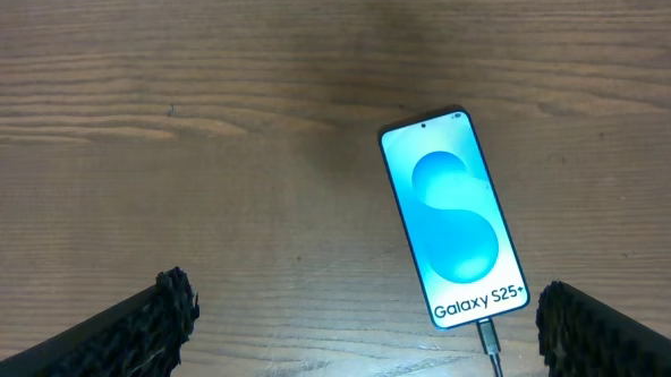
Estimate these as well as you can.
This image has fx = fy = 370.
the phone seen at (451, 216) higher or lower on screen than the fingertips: higher
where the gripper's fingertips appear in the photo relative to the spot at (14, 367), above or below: above
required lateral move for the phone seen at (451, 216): right
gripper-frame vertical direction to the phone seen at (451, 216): down
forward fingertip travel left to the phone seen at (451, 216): 16.7 centimetres
